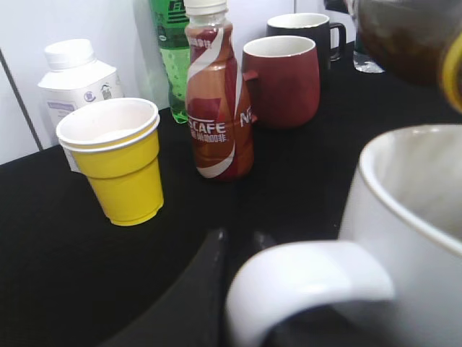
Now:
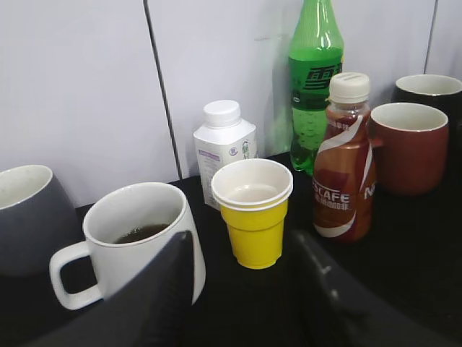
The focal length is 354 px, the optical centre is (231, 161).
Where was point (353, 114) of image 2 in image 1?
[213, 27]
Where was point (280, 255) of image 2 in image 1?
[161, 205]
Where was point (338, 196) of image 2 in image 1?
[214, 127]
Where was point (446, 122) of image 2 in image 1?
[314, 46]
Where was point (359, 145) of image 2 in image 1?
[225, 65]
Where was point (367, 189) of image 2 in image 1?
[241, 114]
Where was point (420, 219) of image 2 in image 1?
[302, 146]
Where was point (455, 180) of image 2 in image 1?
[331, 108]
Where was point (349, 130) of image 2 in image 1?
[212, 47]
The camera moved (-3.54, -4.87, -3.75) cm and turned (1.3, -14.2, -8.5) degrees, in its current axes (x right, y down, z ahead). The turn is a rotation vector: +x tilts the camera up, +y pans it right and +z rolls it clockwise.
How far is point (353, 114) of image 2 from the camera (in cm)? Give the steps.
Match in image 1: (213, 27)
Lens distortion: small
Corrected for the turn = (213, 27) rotated by (-1.3, 14.2, 8.5) degrees = (321, 38)
Shift in y = 38 - 114 = -76 px
Pixels from centre = 38 - 161 = -123 px
Depth = (focal length * move down - pixels from centre * move ahead) / shift = (354 * (-4.87) - (-123) * (-3.75)) / (-76) = (-1723.98 - 461.25) / (-76) = -2185.23 / (-76) = 28.8 cm
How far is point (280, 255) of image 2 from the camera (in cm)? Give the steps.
Match in image 1: (161, 205)
Lens distortion: small
Corrected for the turn = (161, 205) rotated by (-1.3, 14.2, 8.5) degrees = (243, 208)
Shift in y = 208 - 255 = -47 px
Pixels from centre = 208 - 161 = 47 px
Depth = (focal length * move down - pixels from centre * move ahead) / shift = (354 * (-4.87) - 47 * (-3.75)) / (-47) = (-1723.98 - (-176.25)) / (-47) = -1547.73 / (-47) = 32.9 cm
